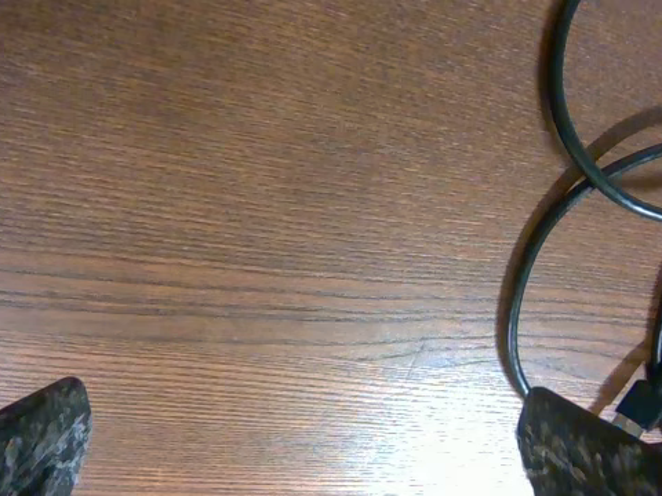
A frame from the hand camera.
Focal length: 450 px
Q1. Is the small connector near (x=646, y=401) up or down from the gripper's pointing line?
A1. down

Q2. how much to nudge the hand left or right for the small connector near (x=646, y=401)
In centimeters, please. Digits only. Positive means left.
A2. -15.7

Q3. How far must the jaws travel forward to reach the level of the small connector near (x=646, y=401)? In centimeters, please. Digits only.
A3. 8.5

